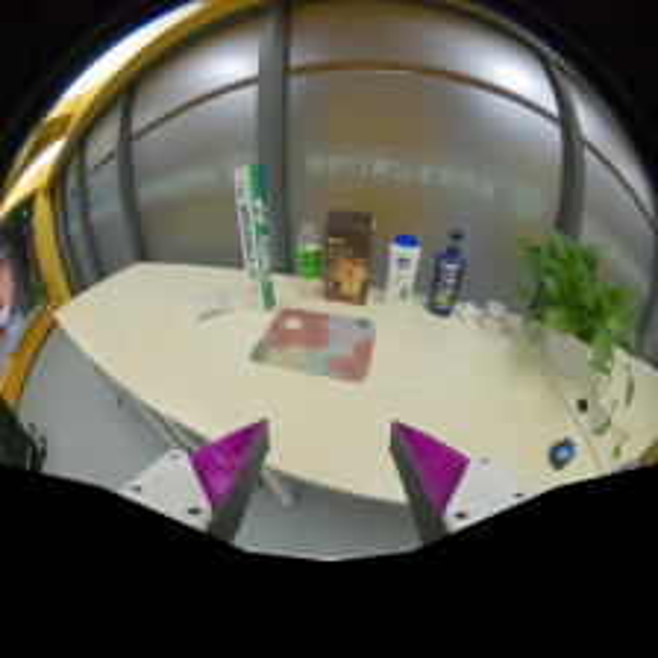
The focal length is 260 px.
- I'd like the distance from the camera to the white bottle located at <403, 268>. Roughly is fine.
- About 62 centimetres.
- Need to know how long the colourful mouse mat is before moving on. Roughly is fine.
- About 26 centimetres.
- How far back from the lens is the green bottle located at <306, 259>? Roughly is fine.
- About 67 centimetres.
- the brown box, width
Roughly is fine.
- About 12 centimetres.
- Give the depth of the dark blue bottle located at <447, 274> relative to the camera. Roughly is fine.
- About 59 centimetres.
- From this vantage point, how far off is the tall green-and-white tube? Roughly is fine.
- About 55 centimetres.
